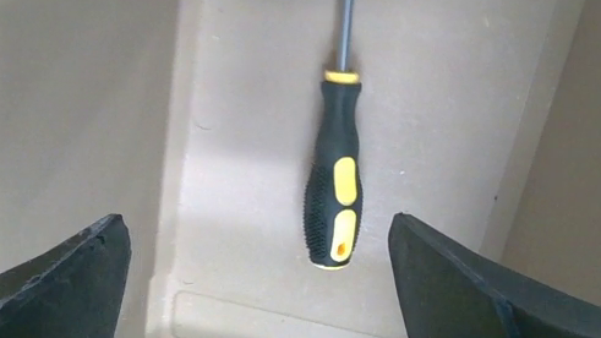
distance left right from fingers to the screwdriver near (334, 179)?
0.036 m right
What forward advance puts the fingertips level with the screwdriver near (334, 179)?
0.080 m
